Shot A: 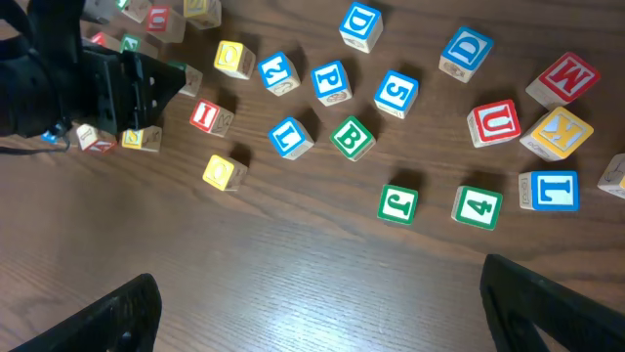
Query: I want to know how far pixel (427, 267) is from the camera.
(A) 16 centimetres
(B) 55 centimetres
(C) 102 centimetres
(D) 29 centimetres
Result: D
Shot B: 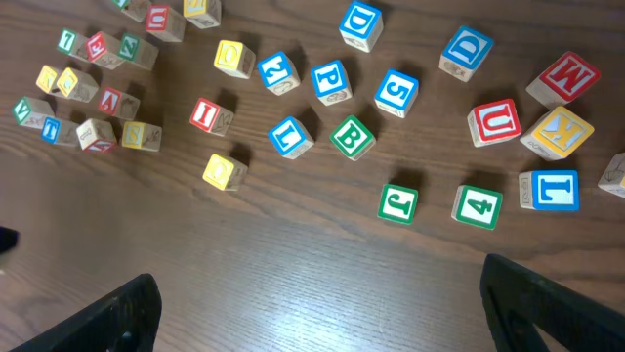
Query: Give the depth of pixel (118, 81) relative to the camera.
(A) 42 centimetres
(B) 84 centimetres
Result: A
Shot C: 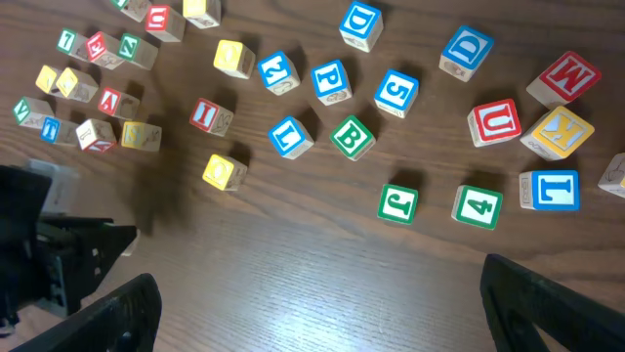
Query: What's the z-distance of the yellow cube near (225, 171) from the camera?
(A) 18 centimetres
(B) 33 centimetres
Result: B
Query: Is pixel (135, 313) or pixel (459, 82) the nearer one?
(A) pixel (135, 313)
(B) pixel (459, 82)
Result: A
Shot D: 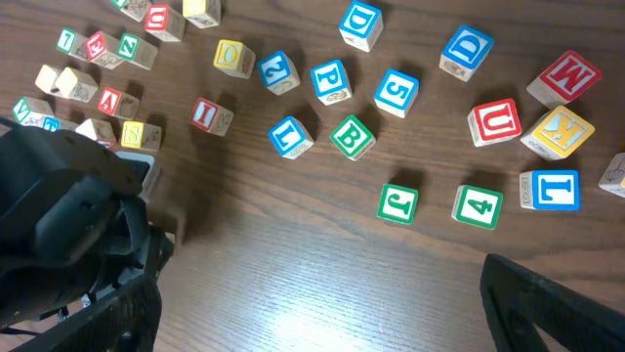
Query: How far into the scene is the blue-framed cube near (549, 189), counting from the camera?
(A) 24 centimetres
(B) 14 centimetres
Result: A
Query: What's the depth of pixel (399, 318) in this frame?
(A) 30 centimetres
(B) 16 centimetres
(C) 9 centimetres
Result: A
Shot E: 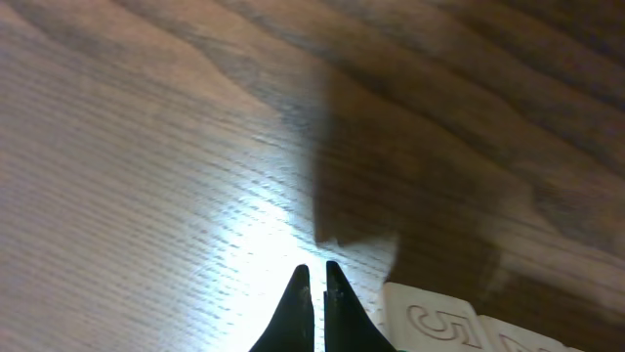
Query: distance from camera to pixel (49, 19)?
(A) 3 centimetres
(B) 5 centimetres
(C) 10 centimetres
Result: C
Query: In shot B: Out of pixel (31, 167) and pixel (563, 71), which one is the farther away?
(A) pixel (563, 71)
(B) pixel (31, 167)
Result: B
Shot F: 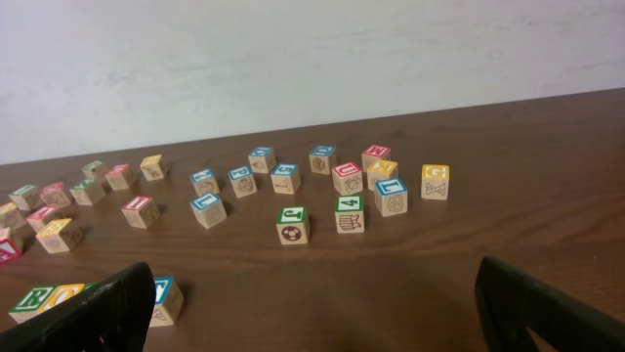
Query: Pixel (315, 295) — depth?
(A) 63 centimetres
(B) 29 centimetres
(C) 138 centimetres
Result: B
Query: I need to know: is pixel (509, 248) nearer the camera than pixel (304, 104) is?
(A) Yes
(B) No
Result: A
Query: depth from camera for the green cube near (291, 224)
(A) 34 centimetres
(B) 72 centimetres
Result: A
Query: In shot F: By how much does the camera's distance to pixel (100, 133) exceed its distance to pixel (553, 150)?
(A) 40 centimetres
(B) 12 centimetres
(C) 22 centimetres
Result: C
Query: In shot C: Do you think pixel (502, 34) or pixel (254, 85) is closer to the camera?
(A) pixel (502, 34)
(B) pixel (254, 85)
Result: A
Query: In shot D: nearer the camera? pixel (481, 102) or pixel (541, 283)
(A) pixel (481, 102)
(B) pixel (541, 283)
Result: B
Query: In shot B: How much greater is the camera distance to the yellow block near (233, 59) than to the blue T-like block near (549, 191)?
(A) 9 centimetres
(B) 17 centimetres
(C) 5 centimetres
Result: A
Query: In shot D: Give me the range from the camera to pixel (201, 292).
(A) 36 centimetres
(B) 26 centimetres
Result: A
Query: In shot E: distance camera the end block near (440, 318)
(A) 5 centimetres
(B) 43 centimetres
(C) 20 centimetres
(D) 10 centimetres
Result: D
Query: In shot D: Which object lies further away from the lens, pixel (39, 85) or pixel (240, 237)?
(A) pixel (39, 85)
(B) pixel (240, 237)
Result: A
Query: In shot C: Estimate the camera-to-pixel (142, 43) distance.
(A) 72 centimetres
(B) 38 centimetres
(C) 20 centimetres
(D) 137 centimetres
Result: B
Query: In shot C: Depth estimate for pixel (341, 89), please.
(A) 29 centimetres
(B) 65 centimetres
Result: A
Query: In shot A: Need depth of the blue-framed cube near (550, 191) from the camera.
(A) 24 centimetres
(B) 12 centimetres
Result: A
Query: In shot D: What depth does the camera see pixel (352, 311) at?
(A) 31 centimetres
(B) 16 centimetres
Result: A
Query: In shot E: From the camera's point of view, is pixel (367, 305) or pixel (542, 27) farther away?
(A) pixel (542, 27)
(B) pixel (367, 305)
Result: B
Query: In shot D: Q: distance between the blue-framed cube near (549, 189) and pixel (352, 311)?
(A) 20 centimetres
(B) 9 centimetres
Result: A
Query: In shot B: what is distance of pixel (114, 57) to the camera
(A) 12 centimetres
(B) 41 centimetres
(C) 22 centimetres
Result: B
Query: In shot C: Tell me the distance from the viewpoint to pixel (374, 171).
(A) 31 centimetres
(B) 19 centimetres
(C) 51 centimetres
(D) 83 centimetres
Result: A
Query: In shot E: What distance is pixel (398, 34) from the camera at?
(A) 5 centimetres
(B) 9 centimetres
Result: B
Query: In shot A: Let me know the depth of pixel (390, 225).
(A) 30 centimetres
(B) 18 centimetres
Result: A
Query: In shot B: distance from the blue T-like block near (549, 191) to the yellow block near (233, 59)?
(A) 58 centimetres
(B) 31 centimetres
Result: B
